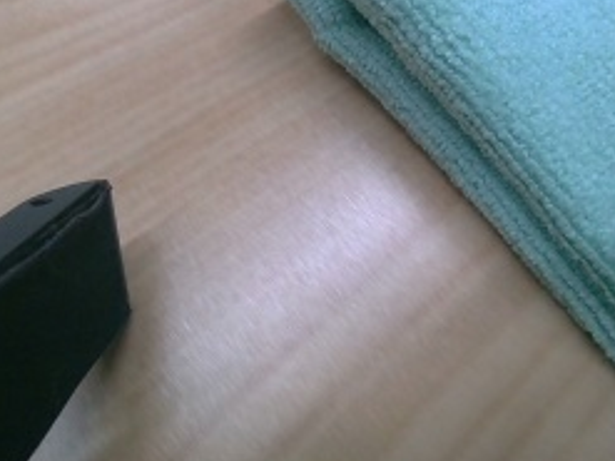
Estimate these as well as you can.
1. Estimate the real-world distance between pixel (364,255) and the cloth at (596,71).
[A] 11 mm [B] 50 mm [C] 23 mm [D] 108 mm
[B]
2. Tell me if pixel (16,335) is nearer to the camera than 50 mm.
[A] No [B] Yes
[A]
3. hey which is further back, pixel (364,255) or pixel (56,342)
[A] pixel (364,255) [B] pixel (56,342)
[A]
4. From this vantage point, how far off is the cloth at (596,71)?
[A] 39 mm [B] 18 mm [C] 172 mm [D] 82 mm
[D]
